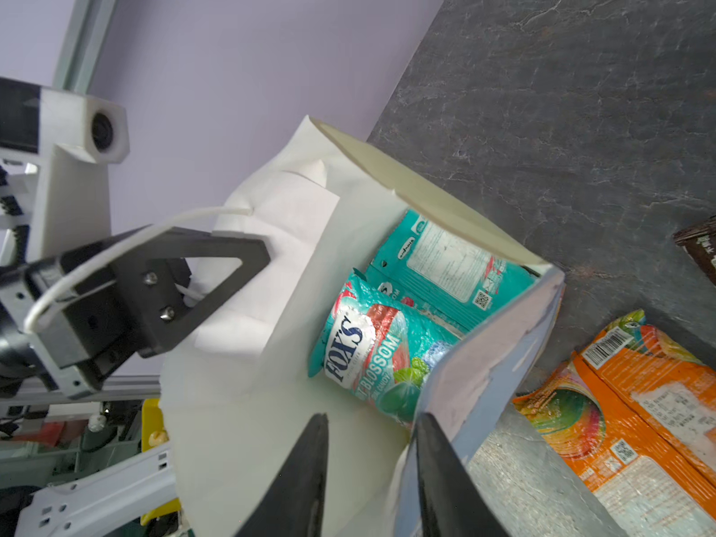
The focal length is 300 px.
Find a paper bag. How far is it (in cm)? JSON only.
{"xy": [326, 200], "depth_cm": 18.6}
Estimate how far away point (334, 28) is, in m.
0.481
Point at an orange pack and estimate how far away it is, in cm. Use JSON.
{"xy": [654, 493], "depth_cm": 20.2}
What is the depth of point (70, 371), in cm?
14.4
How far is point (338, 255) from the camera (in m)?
0.208
